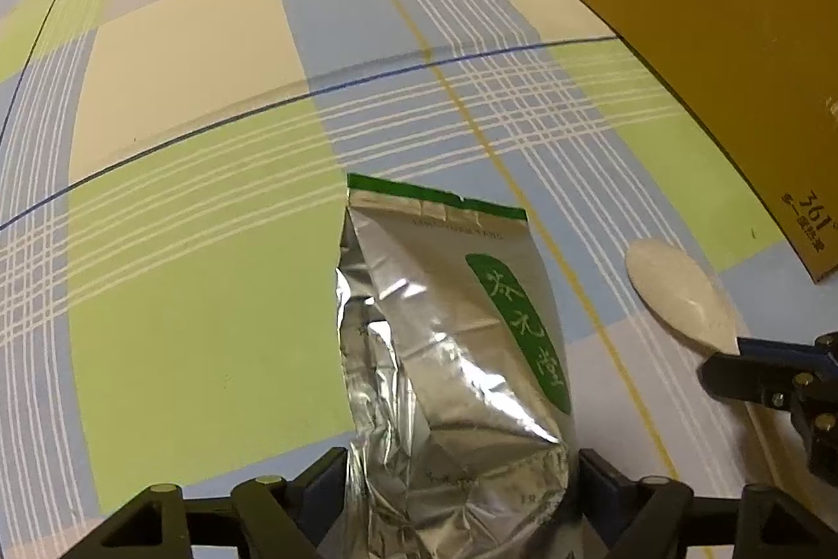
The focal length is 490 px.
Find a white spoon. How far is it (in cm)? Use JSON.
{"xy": [673, 285], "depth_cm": 19.6}
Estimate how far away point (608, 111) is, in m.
0.244
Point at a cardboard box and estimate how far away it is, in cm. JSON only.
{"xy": [824, 89], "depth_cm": 16.0}
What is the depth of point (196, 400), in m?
0.165
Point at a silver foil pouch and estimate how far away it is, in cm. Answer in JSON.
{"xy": [460, 461], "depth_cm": 11.9}
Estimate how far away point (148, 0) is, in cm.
24.1
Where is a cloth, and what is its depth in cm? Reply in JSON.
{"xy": [150, 180], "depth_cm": 19.4}
